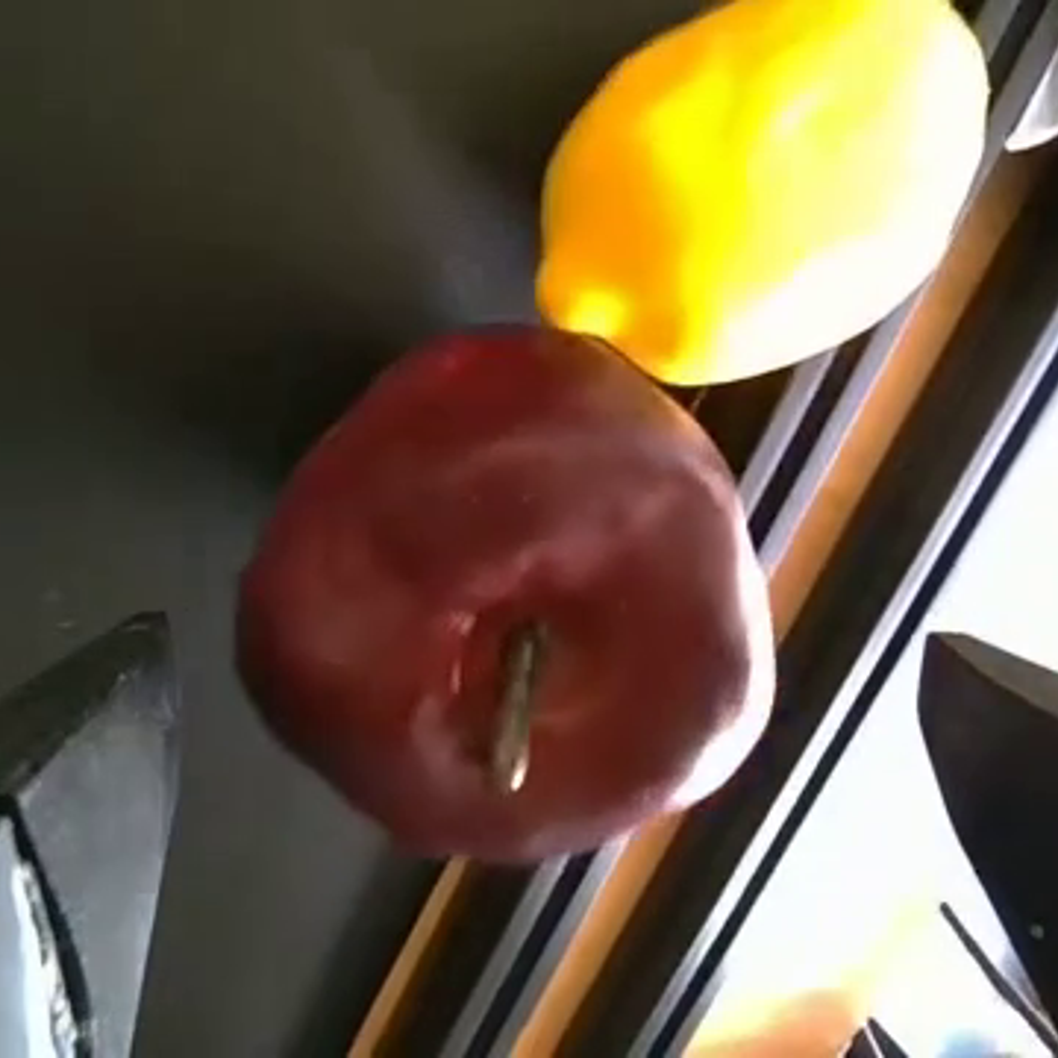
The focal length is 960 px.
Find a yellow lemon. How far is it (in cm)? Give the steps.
Position in the image: (768, 151)
Edge pixels: (545, 192), (965, 192)
Span in the image = 965 − 545 = 420 px
Actual span ≈ 6.0 cm
Depth = focal length × actual span / span in the image = 960 × 6.0 / 420 = 13.7 cm
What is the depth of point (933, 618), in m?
0.222
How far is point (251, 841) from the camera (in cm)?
19.6
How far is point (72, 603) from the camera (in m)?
0.163
